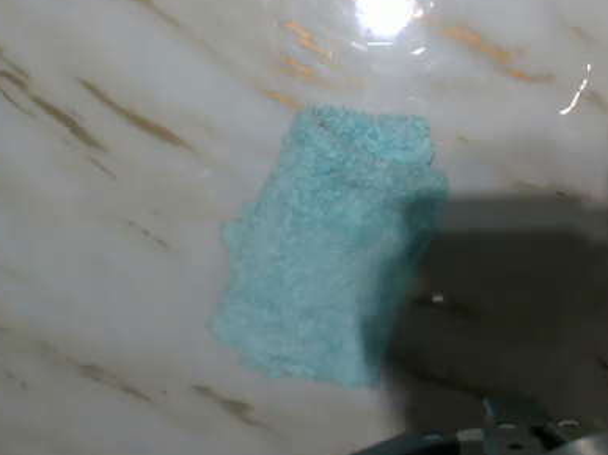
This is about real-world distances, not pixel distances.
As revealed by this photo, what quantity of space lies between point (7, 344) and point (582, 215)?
36.2cm

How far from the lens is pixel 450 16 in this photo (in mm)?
395

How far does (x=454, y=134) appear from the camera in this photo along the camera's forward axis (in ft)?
1.335

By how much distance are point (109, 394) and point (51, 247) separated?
100mm

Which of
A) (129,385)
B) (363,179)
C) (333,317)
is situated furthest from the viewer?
(129,385)

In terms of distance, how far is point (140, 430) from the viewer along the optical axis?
0.471 meters

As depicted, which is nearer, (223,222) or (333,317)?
(333,317)

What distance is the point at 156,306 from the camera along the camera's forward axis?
451 millimetres

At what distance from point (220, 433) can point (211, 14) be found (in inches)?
10.14

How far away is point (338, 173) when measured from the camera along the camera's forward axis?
0.366 meters

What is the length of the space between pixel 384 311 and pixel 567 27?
192mm

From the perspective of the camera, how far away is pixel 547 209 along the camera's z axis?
409mm

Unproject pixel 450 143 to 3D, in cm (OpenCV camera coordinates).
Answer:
(8.5, -4.9, 40.9)

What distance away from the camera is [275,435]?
46.0 centimetres

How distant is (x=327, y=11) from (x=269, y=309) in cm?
17.0

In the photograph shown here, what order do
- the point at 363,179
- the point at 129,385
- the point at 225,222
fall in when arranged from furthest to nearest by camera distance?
the point at 129,385 > the point at 225,222 > the point at 363,179

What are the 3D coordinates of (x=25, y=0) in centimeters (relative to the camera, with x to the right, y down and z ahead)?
(-15.3, -12.6, 42.3)

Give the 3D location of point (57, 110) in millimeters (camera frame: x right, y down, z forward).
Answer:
(-141, -67, 434)

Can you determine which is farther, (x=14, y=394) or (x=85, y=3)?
(x=14, y=394)

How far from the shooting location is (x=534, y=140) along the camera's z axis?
402mm

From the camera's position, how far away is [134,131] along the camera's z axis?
431mm

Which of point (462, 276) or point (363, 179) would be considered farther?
point (462, 276)

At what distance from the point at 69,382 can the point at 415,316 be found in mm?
222
